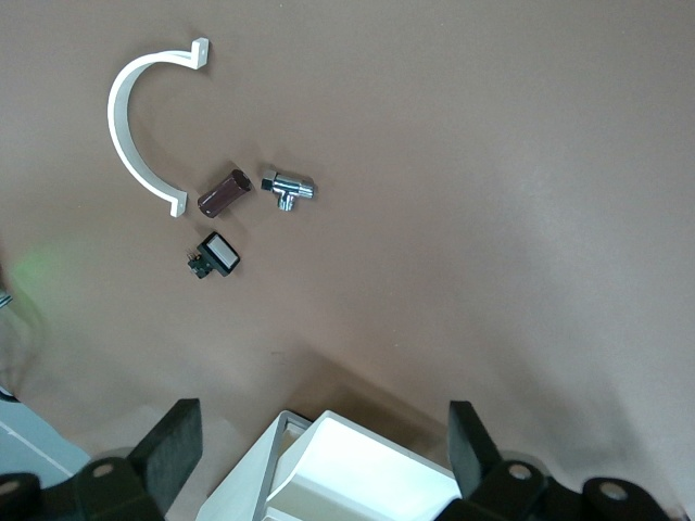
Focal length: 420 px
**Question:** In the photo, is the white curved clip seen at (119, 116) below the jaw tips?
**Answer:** No.

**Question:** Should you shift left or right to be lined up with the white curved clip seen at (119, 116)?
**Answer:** Left.

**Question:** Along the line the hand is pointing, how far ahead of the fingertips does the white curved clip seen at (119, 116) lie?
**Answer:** 31.4 centimeters.

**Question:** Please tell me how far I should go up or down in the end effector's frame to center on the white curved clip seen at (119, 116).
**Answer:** 19.9 centimeters up.

